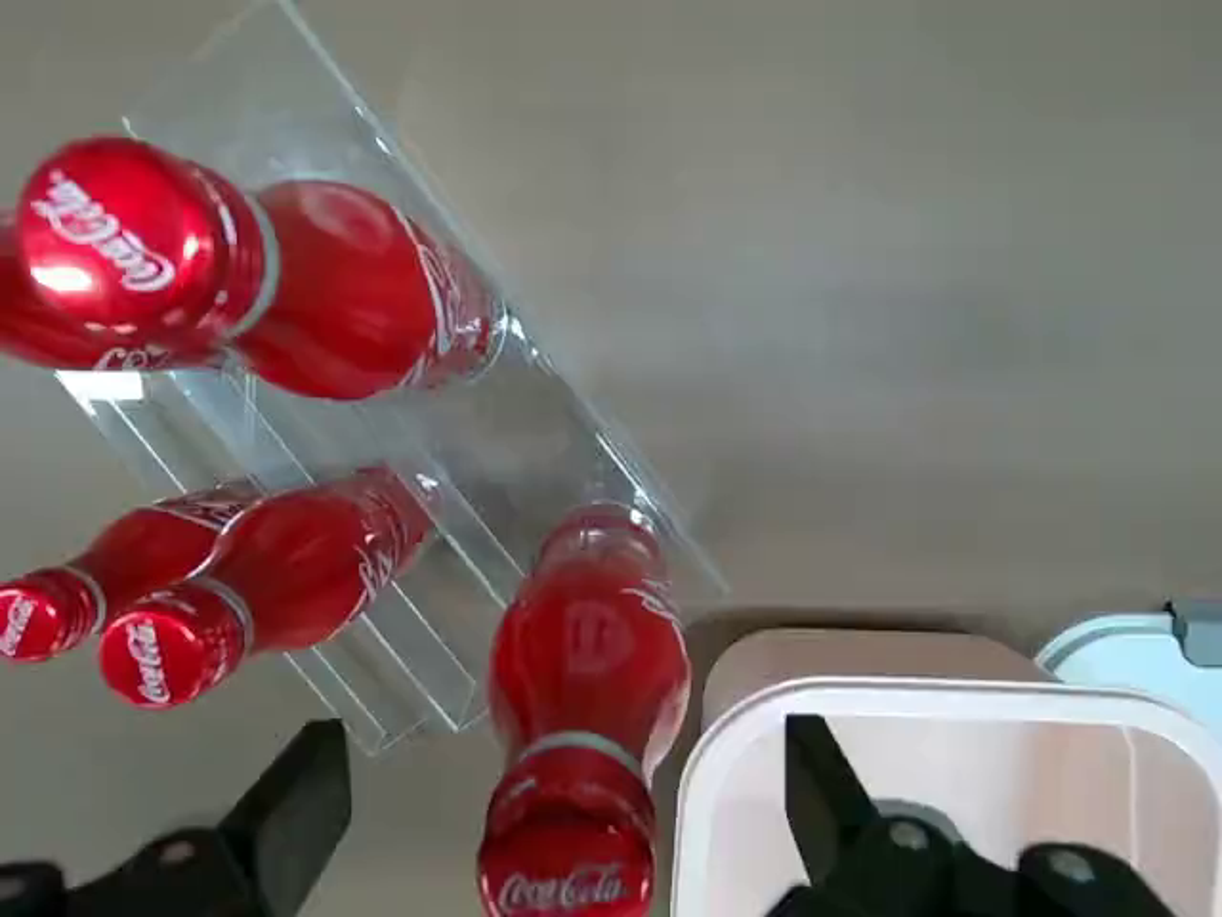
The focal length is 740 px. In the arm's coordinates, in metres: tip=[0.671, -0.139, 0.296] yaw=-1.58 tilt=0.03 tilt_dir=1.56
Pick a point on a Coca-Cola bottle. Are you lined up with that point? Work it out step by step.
Coca-Cola bottle: at (302, 562)
Where the gripper would land: (572, 720)
Offset right in the picture ≈ -0.089 m
Offset up in the picture ≈ 0.017 m
Picture right, in the arm's axes = (cos(yaw), sin(yaw)) = (cos(-1.58), sin(-1.58)) = (-0.009, -1.000)
Picture up, in the arm's axes = (-sin(yaw), cos(yaw)) = (1.000, -0.009)
Move = offset right × picture right + offset up × picture up = -0.089 × (-0.009, -1.000) + 0.017 × (1.000, -0.009) = (0.018, 0.089) m
Goal = tip + move = (0.671, -0.139) + (0.018, 0.089) = (0.689, -0.050) m
Length of the move = √(0.018² + 0.089²) = 0.091 m
Lined up (within 0.02 m)? 0.091 ≥ 0.02, so no
